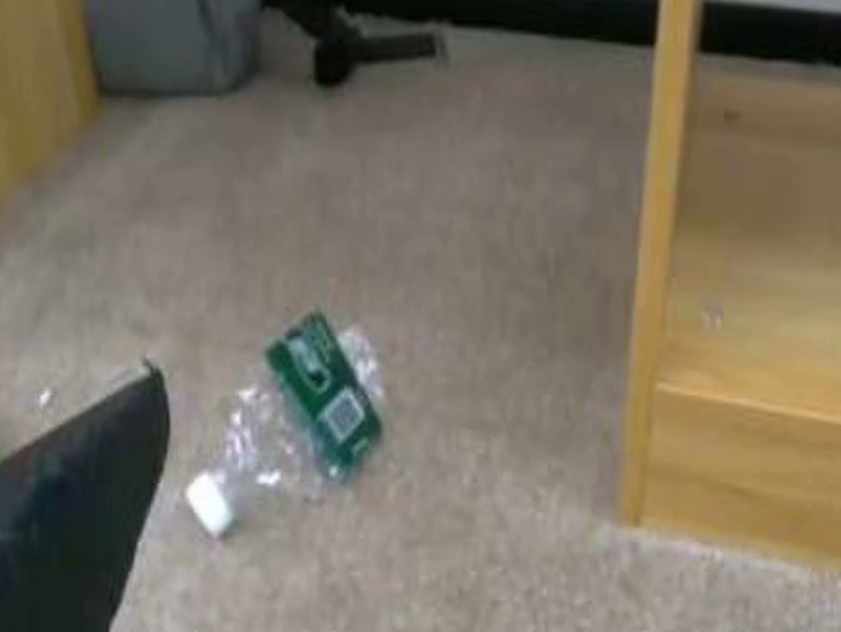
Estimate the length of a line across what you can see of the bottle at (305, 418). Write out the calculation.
Actual size ≈ 18.1 cm
Endpoints: (218, 537), (365, 338)
Size in the image = √((365 − 218)² + (537 − 338)²) = 247 px
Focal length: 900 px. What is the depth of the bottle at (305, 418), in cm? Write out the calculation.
Distance from the camera = focal length × actual size / size in the image = 900 × 18.1 / 247 = 66.0 cm
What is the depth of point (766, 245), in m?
0.64
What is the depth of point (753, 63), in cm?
104.9
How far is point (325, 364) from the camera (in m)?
0.64
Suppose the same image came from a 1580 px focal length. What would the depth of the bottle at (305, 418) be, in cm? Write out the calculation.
Distance from the camera = focal length × actual size / size in the image = 1580 × 18.1 / 247 = 115.8 cm
